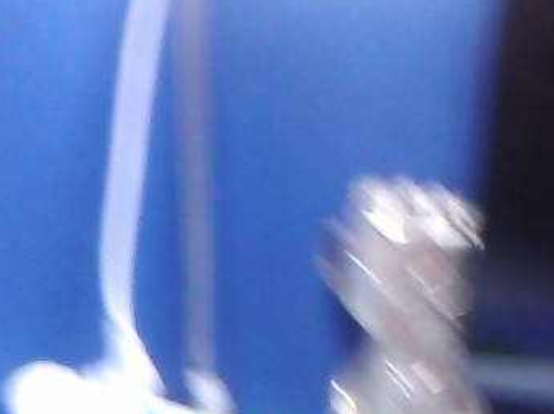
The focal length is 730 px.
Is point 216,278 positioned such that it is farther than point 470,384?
Yes

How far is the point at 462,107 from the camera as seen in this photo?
557mm

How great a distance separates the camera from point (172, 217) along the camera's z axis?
1.954 ft

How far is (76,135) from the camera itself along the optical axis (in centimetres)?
43.3

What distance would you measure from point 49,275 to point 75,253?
1.21 inches

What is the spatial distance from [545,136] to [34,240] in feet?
0.931

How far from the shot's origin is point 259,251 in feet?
2.050

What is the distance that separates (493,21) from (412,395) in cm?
26.2

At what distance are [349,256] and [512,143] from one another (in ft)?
0.506

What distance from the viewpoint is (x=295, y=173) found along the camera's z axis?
1.973ft

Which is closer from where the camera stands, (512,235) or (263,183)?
(512,235)

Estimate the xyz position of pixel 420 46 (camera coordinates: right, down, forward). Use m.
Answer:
(0.107, -0.120, 0.556)

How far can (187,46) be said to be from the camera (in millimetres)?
591

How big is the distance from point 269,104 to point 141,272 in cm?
16.6

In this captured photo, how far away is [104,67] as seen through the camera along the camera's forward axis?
18.09 inches

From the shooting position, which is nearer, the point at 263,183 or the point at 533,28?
the point at 533,28

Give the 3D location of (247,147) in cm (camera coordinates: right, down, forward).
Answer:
(-2.4, -4.7, 60.7)

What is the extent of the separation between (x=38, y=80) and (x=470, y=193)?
0.243 m

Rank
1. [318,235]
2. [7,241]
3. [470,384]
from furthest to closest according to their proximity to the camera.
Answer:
1. [318,235]
2. [470,384]
3. [7,241]

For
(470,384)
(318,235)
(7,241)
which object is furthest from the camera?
(318,235)

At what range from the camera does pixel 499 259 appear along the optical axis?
0.434 metres

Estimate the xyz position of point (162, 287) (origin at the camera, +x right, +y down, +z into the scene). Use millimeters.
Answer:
(-90, 63, 586)

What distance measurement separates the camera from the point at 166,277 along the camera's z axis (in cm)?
58.9
